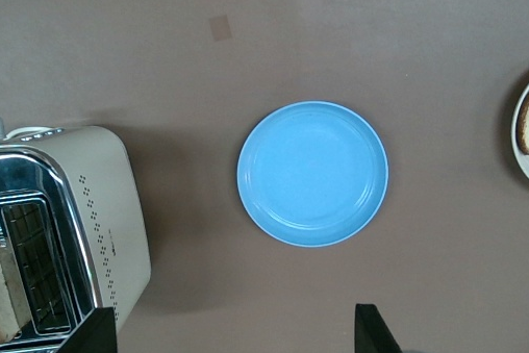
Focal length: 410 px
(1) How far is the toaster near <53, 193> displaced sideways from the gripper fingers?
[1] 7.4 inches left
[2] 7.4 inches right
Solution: 1
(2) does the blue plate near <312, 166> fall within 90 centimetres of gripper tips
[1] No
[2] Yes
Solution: 2
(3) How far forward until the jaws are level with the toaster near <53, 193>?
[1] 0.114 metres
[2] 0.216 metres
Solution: 2
